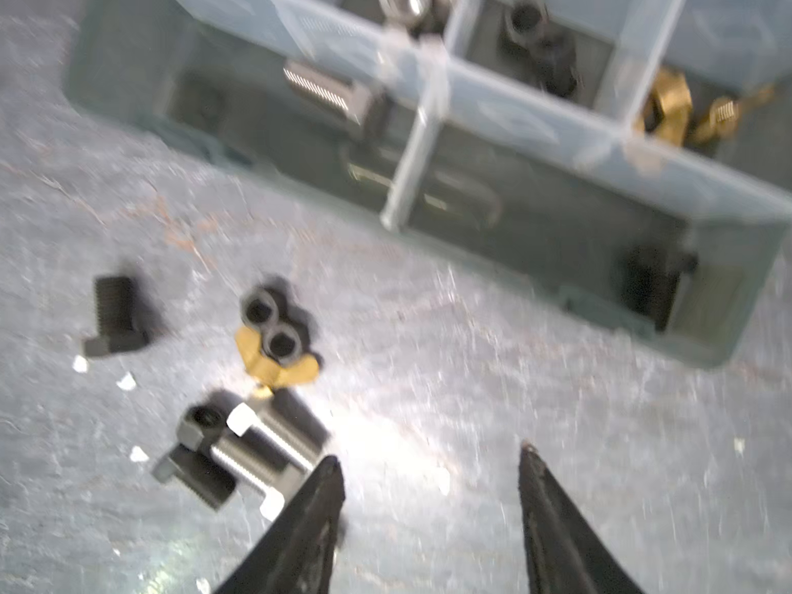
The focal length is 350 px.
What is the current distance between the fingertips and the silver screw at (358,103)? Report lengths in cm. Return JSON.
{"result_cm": 15.4}
